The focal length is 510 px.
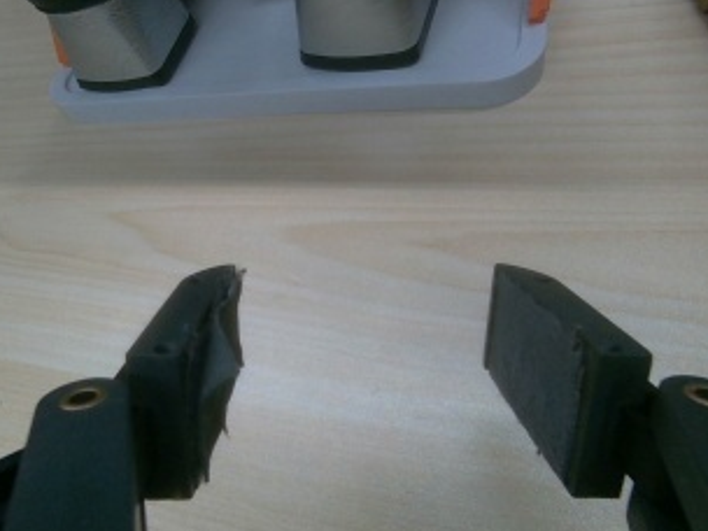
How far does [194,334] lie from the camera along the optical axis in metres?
0.072

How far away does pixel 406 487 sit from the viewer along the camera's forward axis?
0.438ft

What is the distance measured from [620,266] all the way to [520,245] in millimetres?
28

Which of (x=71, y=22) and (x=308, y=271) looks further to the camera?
(x=71, y=22)

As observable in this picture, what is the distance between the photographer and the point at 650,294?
147mm

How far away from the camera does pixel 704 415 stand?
6.3 centimetres

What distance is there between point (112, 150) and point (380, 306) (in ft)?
0.516

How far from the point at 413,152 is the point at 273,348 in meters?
0.089

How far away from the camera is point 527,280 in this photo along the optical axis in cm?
9.5

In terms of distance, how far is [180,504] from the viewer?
5.59 inches

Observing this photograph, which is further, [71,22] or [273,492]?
[71,22]

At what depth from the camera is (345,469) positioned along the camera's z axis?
0.454ft

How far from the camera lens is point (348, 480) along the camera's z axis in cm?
13.7

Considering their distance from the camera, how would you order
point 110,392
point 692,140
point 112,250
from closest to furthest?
point 110,392, point 692,140, point 112,250

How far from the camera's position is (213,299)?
0.084 meters

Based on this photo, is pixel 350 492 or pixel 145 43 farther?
pixel 145 43

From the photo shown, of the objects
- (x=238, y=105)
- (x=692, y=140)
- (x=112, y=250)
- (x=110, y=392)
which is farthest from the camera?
(x=238, y=105)

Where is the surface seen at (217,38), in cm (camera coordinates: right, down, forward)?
(-6.6, -11.1, 24.2)

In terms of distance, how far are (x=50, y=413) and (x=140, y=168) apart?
0.183 metres

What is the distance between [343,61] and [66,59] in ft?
0.502

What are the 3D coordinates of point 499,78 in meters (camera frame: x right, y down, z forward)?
(0.052, -0.068, 0.186)

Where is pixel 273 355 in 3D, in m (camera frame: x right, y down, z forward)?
(-0.026, 0.029, 0.161)

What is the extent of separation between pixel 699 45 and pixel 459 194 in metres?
0.103
